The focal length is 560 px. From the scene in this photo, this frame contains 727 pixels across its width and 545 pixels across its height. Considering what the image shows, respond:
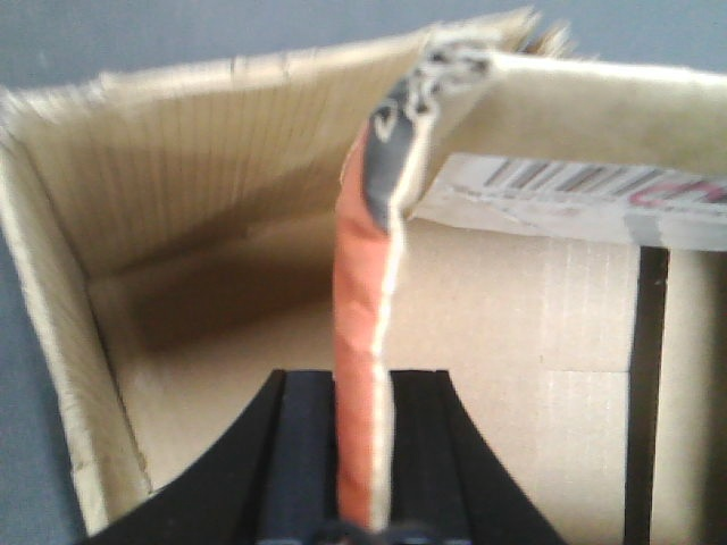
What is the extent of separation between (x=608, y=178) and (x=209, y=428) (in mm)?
282

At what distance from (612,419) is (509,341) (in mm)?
68

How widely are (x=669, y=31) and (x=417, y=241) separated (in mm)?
387

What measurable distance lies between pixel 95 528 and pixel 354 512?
0.081 metres

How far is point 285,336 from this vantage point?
1.111 feet

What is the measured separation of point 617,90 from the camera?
3.69 inches

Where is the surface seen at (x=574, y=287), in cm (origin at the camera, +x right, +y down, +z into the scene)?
(10.7, 1.9, 27.0)

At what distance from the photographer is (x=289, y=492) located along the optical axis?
0.256ft

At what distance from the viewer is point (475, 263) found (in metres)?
0.261

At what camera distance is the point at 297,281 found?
339mm

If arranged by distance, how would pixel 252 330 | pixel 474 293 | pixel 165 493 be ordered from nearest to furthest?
pixel 165 493 → pixel 474 293 → pixel 252 330

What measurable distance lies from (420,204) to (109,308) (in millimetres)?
226

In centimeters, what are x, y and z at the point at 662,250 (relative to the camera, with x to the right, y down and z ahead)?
(15.4, 0.1, 27.9)

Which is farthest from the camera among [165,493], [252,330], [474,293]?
[252,330]

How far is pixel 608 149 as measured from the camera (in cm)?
11.1

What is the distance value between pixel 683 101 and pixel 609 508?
0.807ft

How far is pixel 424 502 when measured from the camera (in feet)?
0.237

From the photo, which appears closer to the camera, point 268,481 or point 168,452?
point 268,481

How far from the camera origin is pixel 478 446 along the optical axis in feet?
0.271

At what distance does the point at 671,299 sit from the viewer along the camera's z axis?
0.921 feet

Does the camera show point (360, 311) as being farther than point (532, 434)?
No

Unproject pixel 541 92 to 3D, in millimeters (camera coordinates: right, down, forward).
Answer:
(31, -26, 93)
